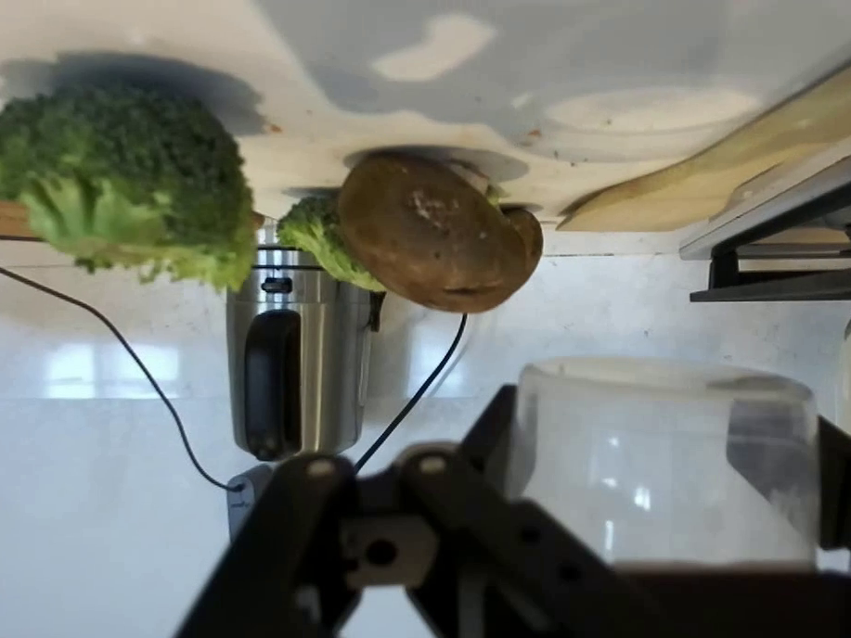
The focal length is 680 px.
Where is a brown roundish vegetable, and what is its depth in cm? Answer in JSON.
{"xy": [447, 251], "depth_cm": 19.4}
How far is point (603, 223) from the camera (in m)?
0.31
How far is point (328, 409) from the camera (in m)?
0.63
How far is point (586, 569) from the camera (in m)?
0.09
